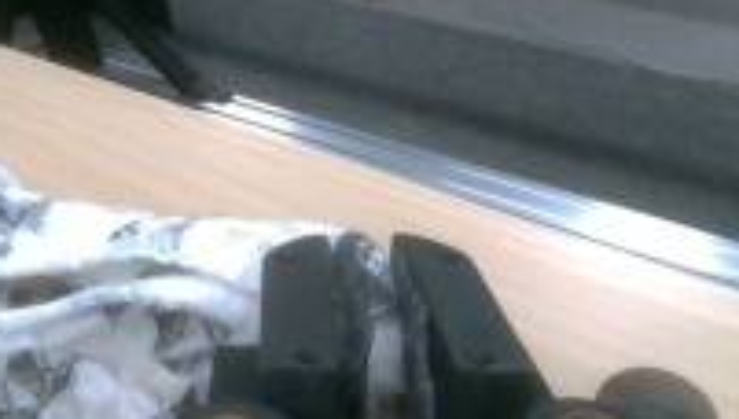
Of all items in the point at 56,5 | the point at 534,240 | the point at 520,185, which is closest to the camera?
the point at 534,240

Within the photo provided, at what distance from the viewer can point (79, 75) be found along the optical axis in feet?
1.84

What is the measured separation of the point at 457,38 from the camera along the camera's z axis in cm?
163.8

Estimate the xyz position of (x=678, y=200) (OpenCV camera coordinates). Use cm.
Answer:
(47.7, -1.3, 130.4)

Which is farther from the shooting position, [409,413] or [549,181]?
[549,181]

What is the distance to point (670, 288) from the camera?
39.9 cm

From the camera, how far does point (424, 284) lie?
96mm

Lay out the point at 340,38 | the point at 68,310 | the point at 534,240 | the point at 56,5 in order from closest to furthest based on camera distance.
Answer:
the point at 68,310 < the point at 534,240 < the point at 56,5 < the point at 340,38

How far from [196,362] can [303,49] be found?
1.59 m

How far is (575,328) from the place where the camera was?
0.39 m

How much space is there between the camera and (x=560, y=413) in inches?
2.91

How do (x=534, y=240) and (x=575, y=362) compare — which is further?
(x=534, y=240)

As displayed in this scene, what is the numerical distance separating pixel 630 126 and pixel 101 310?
4.587 ft

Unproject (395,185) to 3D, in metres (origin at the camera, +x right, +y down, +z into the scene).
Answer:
(0.013, -0.013, 0.461)

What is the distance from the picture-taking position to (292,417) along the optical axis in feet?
0.25

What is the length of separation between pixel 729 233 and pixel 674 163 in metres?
0.16

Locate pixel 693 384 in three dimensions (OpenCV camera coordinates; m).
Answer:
(0.140, 0.077, 0.362)

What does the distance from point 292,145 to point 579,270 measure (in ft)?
0.61

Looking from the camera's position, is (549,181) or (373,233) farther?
(549,181)

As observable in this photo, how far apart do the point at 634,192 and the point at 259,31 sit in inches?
33.19

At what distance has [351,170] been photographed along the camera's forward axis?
47.2 cm

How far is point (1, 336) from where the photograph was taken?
0.405 feet
